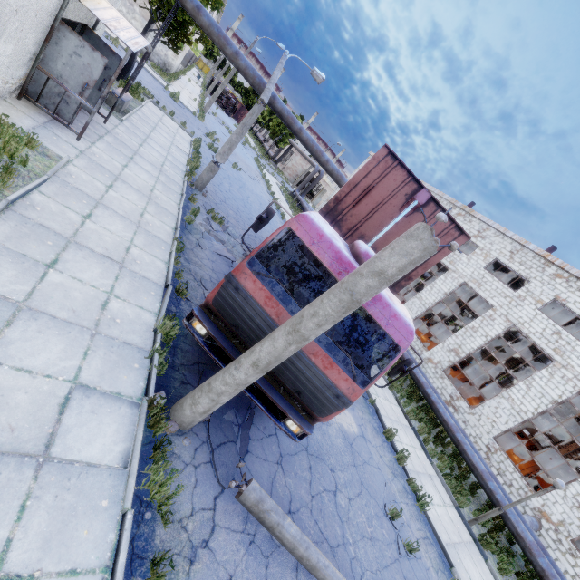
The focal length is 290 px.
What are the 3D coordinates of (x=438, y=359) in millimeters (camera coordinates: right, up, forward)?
(10195, -4770, 19953)

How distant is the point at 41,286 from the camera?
4.64 meters

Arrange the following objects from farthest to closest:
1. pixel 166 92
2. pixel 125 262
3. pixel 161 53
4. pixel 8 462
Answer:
pixel 161 53 > pixel 166 92 > pixel 125 262 > pixel 8 462

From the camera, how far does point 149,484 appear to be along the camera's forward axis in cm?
378

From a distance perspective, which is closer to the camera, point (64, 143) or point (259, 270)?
point (259, 270)

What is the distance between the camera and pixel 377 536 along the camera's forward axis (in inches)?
256

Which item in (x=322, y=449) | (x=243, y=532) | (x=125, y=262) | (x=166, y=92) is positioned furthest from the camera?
(x=166, y=92)

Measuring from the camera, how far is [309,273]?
21.8 feet

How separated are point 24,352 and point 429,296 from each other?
77.6 ft

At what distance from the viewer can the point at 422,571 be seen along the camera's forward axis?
22.5 ft

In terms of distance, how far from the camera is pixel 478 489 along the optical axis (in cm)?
1412

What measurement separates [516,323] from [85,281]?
71.1 ft

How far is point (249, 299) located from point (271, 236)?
1.05m

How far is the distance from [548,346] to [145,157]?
2232cm

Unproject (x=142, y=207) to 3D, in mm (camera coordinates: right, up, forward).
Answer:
(-4384, 2441, 8633)

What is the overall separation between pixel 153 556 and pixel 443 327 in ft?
229

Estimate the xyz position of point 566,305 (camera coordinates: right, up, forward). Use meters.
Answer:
(15.74, -0.90, 16.48)

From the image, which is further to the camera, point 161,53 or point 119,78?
point 161,53

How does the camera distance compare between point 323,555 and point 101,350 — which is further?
point 323,555

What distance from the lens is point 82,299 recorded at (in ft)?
16.5

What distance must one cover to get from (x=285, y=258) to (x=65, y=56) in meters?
8.19

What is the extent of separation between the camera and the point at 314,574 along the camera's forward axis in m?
4.59

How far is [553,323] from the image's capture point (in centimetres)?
1655
